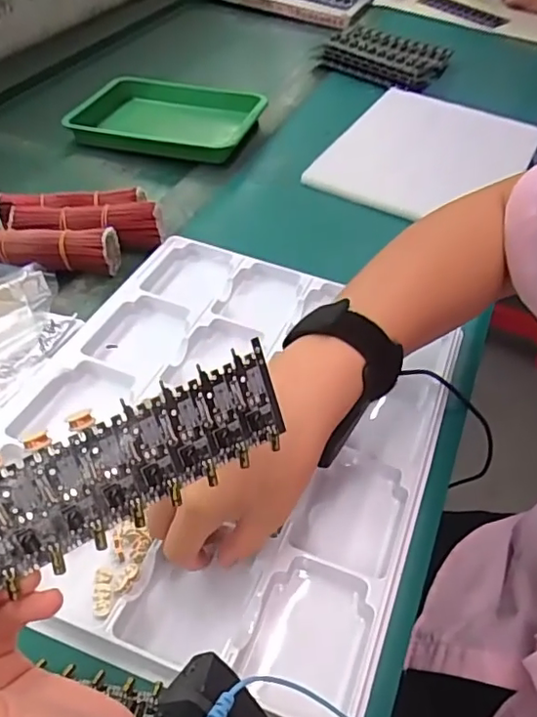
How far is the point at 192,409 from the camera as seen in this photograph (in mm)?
213

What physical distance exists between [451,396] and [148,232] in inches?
12.03

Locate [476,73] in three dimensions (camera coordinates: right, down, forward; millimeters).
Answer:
(313, -414, 939)

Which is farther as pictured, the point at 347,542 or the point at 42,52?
the point at 42,52

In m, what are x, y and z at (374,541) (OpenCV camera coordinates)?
(0.068, 0.120, 0.349)

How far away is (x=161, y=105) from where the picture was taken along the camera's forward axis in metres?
0.835

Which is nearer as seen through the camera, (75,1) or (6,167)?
(6,167)

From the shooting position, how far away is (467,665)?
38.0cm

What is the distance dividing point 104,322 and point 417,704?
0.390 metres

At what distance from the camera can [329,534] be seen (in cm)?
34.7

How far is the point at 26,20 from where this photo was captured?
998mm

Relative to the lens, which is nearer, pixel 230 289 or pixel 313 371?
pixel 313 371

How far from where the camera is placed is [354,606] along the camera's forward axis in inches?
12.31

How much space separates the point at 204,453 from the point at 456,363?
0.287 meters

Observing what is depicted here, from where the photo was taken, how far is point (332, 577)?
12.64 inches

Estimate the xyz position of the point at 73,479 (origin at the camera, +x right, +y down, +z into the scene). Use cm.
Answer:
(-6.7, 4.3, 18.9)

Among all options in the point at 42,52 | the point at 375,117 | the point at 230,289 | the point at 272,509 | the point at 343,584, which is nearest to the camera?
the point at 272,509

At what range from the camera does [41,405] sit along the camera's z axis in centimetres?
39.3

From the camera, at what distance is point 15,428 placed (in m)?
0.373

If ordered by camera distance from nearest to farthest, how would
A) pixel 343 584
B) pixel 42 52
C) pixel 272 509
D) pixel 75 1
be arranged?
1. pixel 272 509
2. pixel 343 584
3. pixel 42 52
4. pixel 75 1

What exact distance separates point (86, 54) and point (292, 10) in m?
0.388

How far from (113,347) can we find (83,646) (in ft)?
0.784

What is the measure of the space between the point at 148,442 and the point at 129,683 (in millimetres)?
147
